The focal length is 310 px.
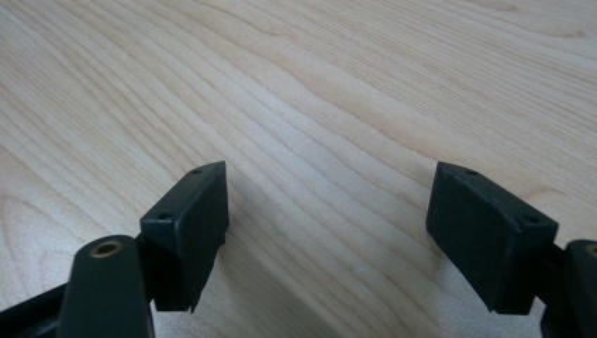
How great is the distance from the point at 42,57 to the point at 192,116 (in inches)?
3.48

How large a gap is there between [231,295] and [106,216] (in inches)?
2.15

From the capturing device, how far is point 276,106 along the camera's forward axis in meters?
0.13

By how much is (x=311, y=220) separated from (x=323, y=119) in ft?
0.15

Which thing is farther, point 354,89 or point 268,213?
point 354,89

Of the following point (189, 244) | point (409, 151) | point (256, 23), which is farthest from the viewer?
point (256, 23)

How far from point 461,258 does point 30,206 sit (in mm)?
143

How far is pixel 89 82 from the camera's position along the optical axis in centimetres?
14.0

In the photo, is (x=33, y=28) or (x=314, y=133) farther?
(x=33, y=28)

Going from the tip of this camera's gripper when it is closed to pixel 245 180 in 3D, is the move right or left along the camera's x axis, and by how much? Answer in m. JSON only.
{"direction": "left", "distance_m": 0.028}

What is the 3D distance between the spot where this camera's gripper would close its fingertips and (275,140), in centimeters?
2.8

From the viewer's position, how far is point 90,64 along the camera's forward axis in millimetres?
146

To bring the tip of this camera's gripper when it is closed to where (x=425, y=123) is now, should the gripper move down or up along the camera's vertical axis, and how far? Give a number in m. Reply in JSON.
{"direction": "up", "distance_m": 0.025}

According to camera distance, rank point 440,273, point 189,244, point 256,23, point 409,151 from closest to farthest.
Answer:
point 189,244, point 440,273, point 409,151, point 256,23

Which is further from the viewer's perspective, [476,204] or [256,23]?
[256,23]

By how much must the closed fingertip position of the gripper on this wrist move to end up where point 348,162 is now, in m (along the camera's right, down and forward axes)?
(0.011, -0.009, 0.005)

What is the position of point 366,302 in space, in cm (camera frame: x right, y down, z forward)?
(2.1, 4.1, 9.4)

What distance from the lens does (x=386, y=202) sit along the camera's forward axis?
0.360 ft

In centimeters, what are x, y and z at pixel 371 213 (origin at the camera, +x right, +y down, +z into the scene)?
(2.6, 1.6, 10.8)

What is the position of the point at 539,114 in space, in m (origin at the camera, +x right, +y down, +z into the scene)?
(0.101, -0.023, 0.127)

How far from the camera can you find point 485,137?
0.401 ft

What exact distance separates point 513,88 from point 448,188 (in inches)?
3.41

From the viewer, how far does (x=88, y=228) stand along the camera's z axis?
107mm

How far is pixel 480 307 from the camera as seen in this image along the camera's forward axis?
9.3 centimetres

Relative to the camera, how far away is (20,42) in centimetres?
15.4

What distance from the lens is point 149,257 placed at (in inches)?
2.59

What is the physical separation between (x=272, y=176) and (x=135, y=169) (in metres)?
0.05
